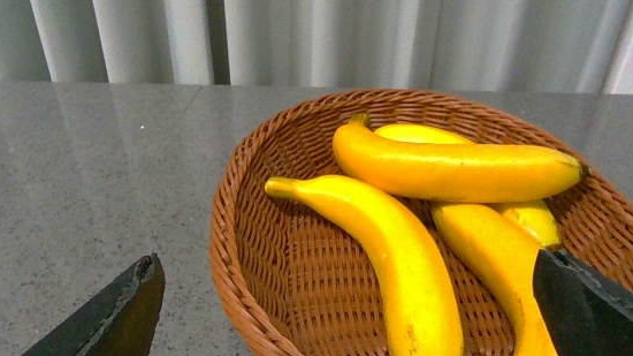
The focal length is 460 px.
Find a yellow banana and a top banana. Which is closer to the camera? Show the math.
Yellow banana: at (418, 296), depth ≈ 23.8 cm
Top banana: at (479, 173), depth ≈ 31.1 cm
Compare the depths: 23.8 < 31.1
Closer to the camera: yellow banana
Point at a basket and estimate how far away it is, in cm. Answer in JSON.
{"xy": [295, 281], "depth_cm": 30.2}
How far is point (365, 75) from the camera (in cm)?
67.4
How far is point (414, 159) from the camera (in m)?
0.327
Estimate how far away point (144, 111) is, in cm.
56.5
